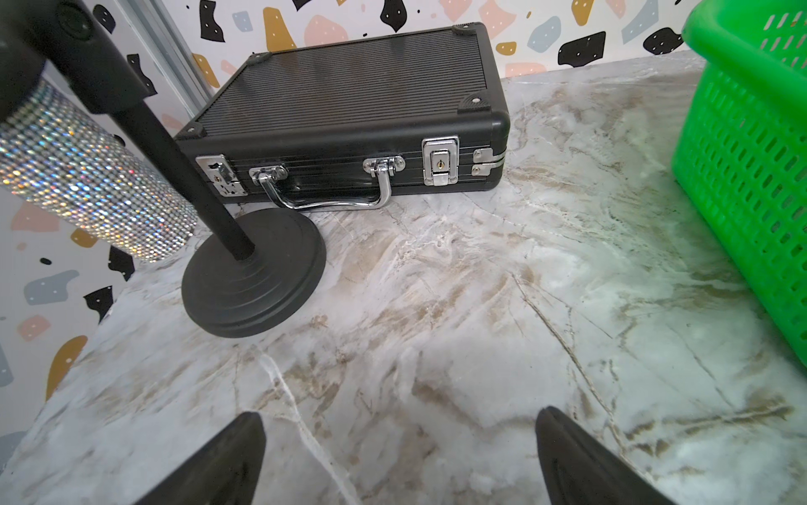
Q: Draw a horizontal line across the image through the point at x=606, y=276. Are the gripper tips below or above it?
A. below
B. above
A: A
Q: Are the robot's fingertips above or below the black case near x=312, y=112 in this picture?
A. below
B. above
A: A
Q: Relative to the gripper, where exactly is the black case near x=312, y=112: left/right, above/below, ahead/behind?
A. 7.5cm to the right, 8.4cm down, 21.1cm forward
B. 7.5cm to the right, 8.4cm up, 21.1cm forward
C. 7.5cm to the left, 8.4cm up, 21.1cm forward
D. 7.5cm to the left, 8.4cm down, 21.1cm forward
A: C
